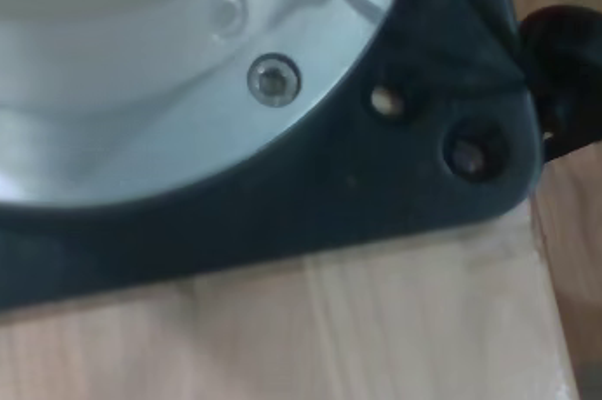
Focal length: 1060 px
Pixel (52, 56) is 0.029 meters above the work surface.
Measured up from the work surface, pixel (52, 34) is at 0.036 meters.
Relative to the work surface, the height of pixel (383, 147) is 0.000 meters.
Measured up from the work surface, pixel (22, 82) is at 0.021 meters.
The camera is 0.176 meters above the work surface.
